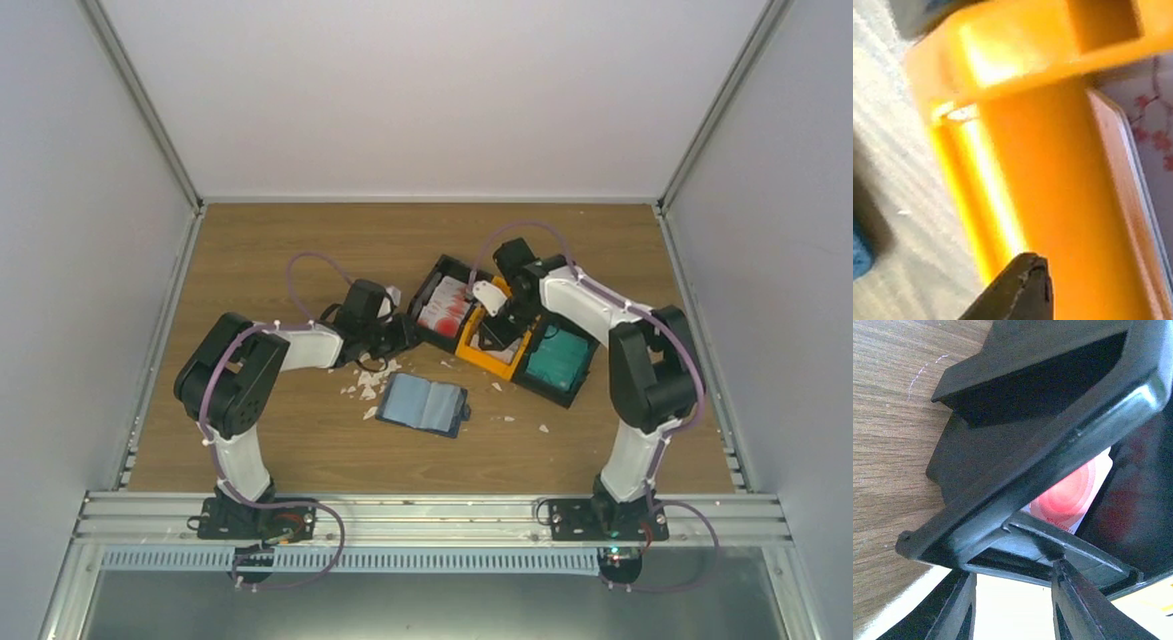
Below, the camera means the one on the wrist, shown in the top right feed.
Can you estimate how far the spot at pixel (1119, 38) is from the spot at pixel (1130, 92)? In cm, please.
6.4

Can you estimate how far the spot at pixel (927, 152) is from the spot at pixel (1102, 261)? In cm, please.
7.0

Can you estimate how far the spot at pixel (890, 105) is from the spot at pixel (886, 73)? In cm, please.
0.9

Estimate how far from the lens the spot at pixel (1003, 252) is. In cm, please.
11.0

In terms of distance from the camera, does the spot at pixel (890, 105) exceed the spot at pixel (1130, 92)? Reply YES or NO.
YES.

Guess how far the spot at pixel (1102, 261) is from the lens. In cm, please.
11.2

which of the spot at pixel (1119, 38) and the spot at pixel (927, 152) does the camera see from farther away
spot at pixel (927, 152)

